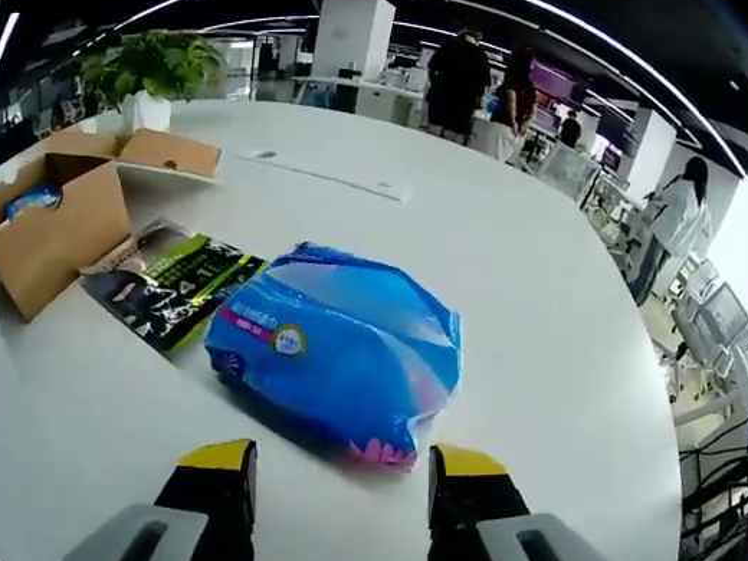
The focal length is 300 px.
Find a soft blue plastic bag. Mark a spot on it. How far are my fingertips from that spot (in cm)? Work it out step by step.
Where the fingertips would meet: at (368, 426), depth ≈ 12.8 cm
Soft blue plastic bag: at (328, 334), depth ≈ 14.1 cm
Ahead = object depth − fingertip depth = 14.1 − 12.8 = 1.3 cm
Right of the fingertips ≈ -1.8 cm
Down from the fingertips ≈ -4.1 cm
Distance = √(ahead² + right² + down²) = √(1.3² + (-1.8)² + (-4.1)²) = 4.7 cm
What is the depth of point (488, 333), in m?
0.24
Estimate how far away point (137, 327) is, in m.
0.19
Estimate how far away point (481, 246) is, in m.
0.34
